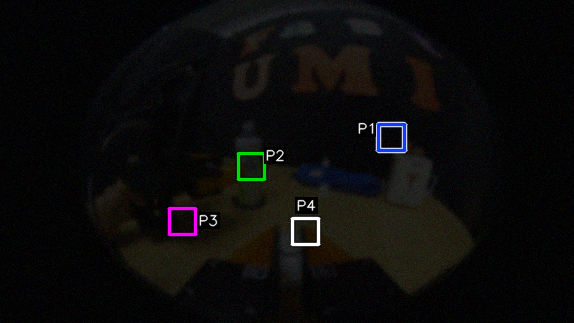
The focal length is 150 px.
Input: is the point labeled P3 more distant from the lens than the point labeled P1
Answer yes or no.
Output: no
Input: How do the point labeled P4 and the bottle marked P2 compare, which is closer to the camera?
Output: the point labeled P4
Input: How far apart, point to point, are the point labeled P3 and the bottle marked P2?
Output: 0.215 metres
